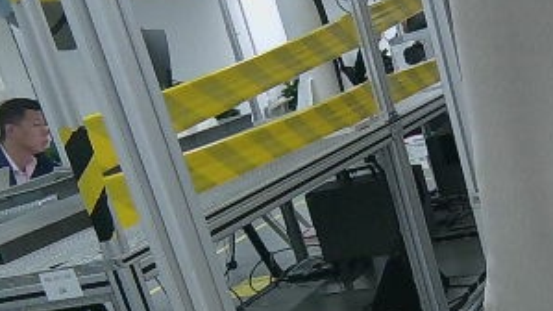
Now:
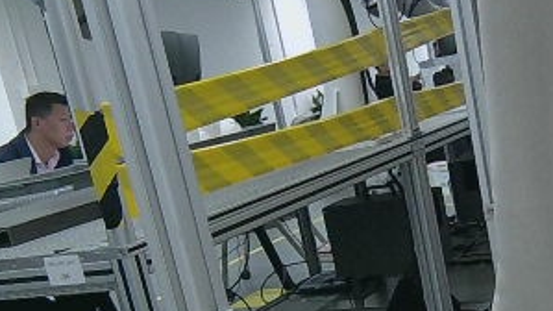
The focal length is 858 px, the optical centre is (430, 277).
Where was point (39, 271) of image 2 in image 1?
[36, 287]
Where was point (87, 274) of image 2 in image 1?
[84, 288]
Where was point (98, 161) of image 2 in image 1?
[86, 175]
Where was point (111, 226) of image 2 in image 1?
[104, 238]
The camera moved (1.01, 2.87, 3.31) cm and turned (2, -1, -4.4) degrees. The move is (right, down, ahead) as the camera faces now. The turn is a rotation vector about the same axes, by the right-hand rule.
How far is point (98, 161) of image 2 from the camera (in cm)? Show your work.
In image 1: (86, 175)
Lens distortion: small
With the camera's turn undone = (86, 175) rotated by (-2, 1, 4.4) degrees = (112, 181)
Disparity in y = 181 − 161 = 20 px
Pixels from centre = 181 − 277 = -96 px
Depth = (focal length × move down − pixels from centre × move ahead) / disparity = (858 × 2.87 − (-96) × 3.31) / 20 = (2462.46 − (-317.76)) / 20 = 2780.22 / 20 = 139.0 cm
